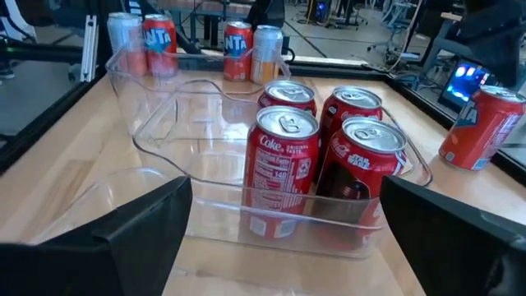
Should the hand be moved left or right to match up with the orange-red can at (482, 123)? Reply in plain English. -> From the hand's current position, the orange-red can at (482, 123) is to the right.
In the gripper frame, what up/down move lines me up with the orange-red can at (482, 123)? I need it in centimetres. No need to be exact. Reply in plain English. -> For the arm to point straight at the orange-red can at (482, 123), its up/down shift in the tool frame is 4 cm down.
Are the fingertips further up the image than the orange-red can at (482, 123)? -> No.
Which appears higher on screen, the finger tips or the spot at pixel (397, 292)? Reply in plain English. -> In the image, the finger tips appear higher than the spot at pixel (397, 292).
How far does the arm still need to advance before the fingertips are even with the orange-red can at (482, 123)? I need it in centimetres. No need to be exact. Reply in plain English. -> In the gripper's forward direction, the gap from the tips to the orange-red can at (482, 123) measures 28 cm.
